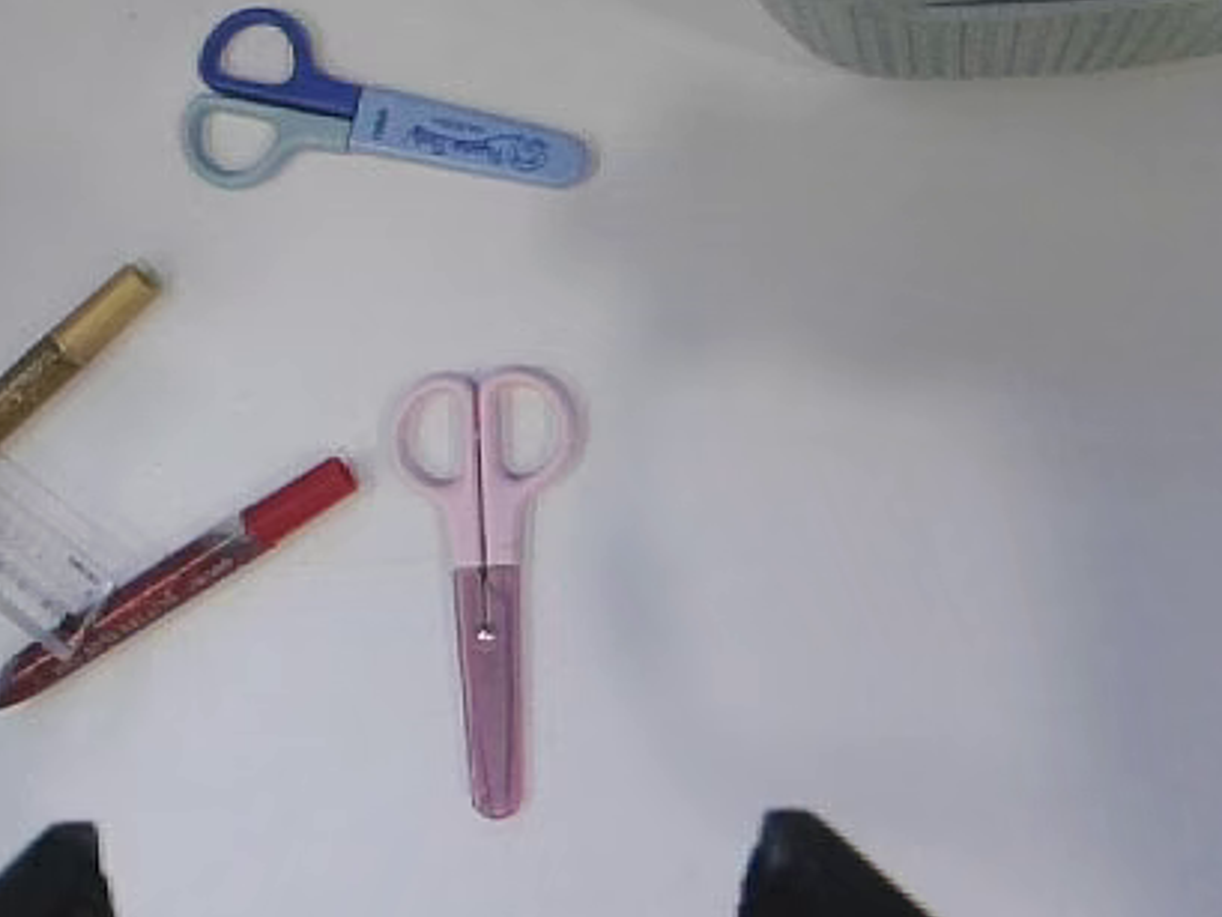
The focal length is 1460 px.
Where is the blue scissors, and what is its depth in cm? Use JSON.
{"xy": [315, 112], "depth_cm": 42.8}
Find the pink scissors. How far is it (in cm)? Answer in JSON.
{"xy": [488, 500], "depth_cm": 40.6}
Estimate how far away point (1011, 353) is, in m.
0.367
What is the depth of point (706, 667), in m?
0.388
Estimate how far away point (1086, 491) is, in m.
0.361
